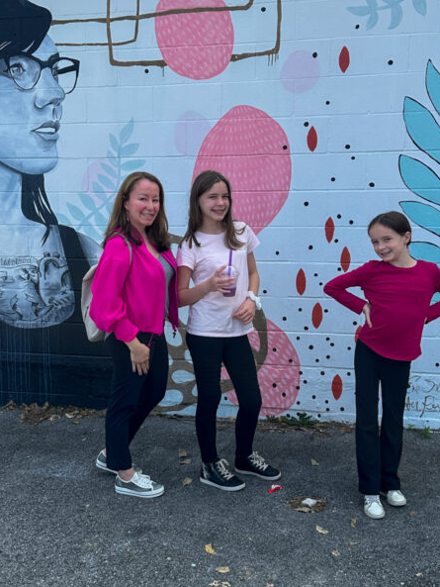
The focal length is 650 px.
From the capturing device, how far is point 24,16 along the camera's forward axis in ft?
14.4

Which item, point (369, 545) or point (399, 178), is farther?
point (399, 178)

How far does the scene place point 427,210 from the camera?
4125 millimetres

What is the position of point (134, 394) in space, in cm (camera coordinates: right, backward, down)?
(-44, -339, 52)

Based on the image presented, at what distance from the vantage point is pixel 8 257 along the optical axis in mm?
4625

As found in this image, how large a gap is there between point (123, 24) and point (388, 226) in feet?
7.82

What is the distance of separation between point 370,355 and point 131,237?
1343 millimetres

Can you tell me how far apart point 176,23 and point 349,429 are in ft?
9.55

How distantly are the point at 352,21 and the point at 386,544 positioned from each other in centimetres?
302

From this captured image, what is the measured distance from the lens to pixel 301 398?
4.44 meters

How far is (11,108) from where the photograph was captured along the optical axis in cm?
448

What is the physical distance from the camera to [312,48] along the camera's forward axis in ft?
13.4

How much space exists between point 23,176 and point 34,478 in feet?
6.82

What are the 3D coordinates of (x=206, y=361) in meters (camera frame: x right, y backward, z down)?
(-0.07, -3.41, 0.35)

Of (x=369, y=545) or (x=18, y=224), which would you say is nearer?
(x=369, y=545)

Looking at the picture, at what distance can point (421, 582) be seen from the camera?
2.76m

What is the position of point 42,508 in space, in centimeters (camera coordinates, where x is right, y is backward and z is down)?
(-92, -337, 110)

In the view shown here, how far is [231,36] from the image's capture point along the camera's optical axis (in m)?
4.16

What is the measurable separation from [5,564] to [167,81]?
302 centimetres

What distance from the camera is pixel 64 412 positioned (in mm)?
4666

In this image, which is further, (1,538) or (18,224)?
(18,224)
